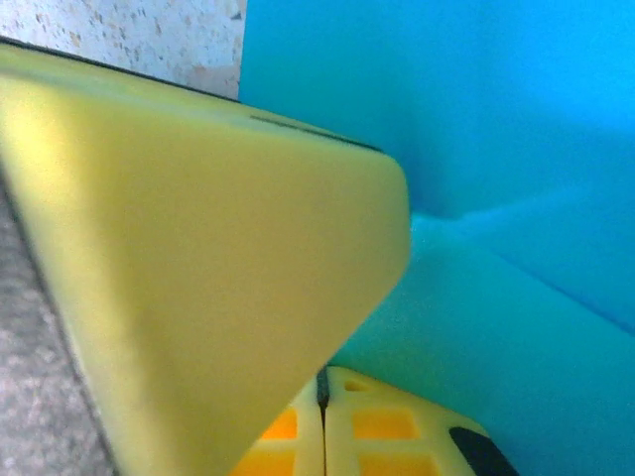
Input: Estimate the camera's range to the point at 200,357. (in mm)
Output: 30
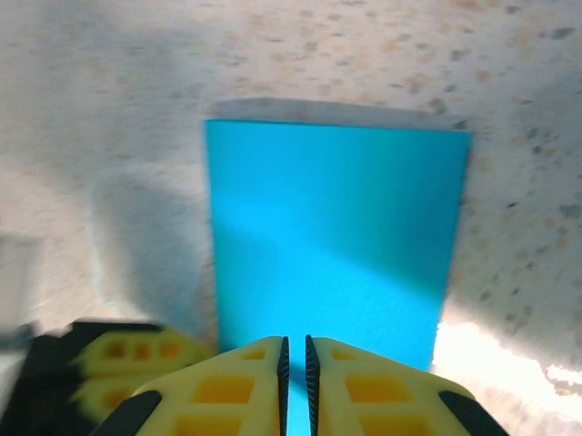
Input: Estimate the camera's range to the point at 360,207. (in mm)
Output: 111
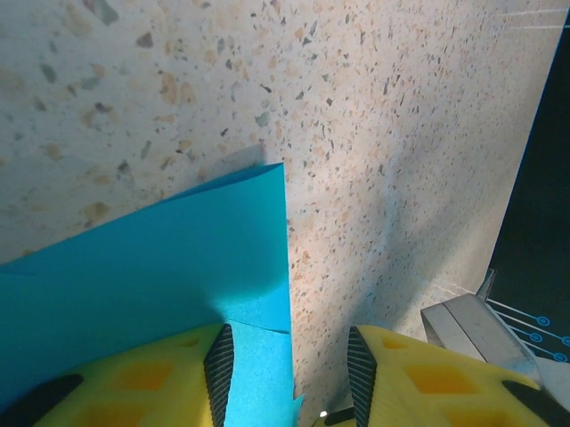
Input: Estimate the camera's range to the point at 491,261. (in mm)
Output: 573
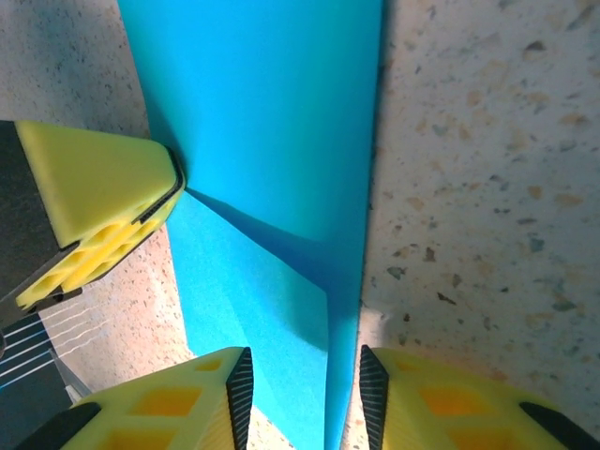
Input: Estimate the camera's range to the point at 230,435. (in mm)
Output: 72
